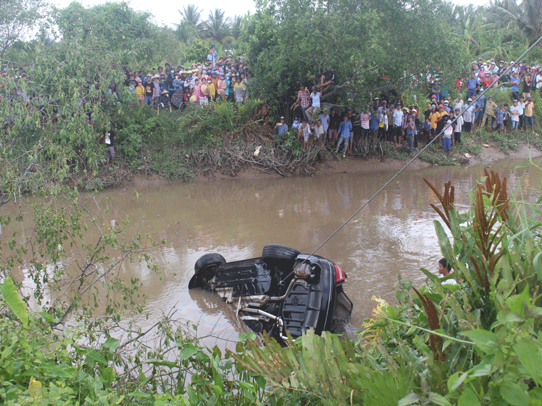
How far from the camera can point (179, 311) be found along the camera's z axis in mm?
6312

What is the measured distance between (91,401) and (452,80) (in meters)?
17.2

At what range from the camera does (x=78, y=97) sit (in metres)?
5.11

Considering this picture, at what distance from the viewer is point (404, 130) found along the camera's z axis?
1880 cm

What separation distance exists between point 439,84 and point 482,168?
4.04m

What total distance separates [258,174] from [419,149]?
296 inches

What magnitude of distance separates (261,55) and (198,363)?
47.8 feet

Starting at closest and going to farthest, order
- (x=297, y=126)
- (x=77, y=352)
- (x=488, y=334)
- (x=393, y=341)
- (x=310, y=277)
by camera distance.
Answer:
(x=488, y=334)
(x=393, y=341)
(x=77, y=352)
(x=310, y=277)
(x=297, y=126)

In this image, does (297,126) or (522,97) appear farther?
(522,97)

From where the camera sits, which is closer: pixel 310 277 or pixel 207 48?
pixel 310 277

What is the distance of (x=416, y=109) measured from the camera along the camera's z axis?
18.9 m

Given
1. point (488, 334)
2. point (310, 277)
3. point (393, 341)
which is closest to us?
point (488, 334)

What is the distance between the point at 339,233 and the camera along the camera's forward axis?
9.48 meters

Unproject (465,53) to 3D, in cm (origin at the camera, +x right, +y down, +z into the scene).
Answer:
(766, -589, 1652)

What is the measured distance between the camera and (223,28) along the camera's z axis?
4325 cm

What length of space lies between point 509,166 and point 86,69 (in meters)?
17.8

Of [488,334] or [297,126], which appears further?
[297,126]

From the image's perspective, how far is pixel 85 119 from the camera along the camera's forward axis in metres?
5.12

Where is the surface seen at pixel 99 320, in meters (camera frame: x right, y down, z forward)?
(-1.61, 1.10, 3.92)

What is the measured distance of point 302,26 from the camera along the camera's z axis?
14742 mm

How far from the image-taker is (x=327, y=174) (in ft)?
56.9

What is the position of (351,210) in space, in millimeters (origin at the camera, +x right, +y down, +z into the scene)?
(2230, 196, 11531)

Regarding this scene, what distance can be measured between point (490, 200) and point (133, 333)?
198 inches
